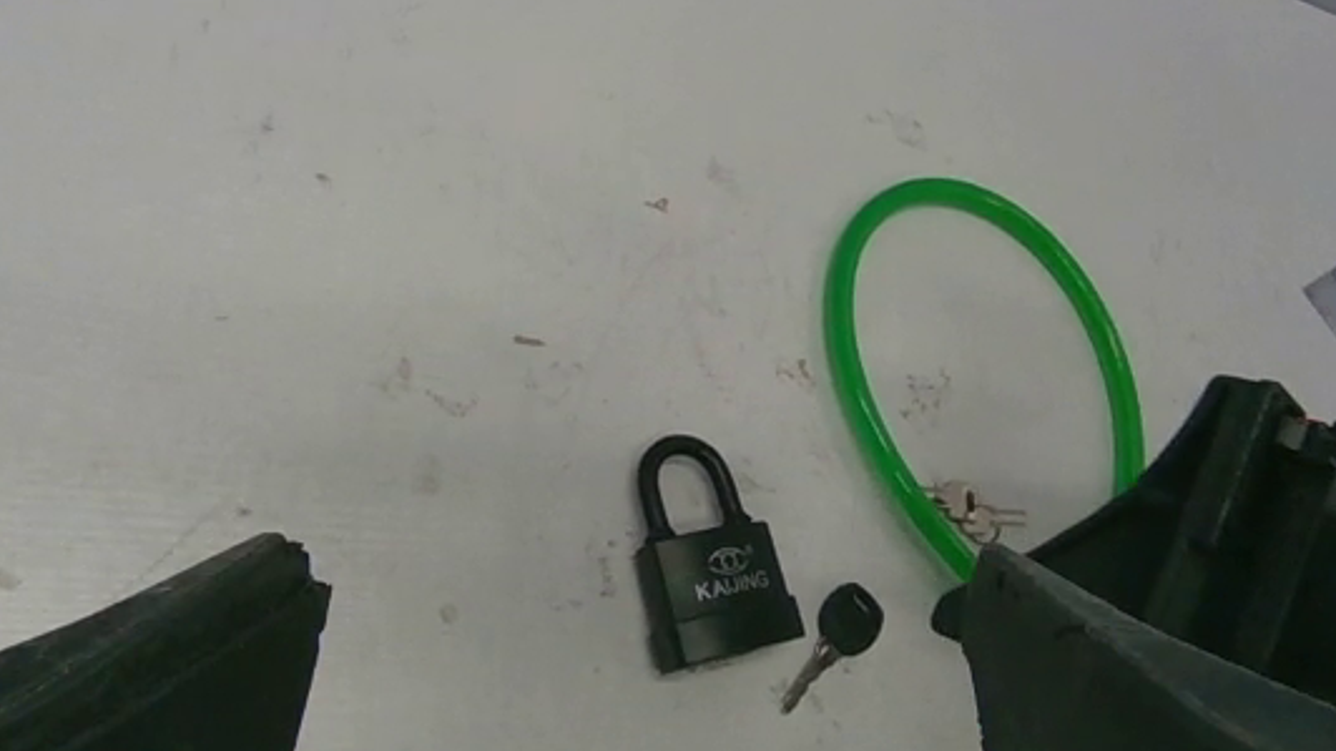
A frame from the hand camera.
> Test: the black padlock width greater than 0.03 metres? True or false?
True.
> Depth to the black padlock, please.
Approx. 0.399 metres.
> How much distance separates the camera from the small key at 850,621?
Approx. 0.450 metres.
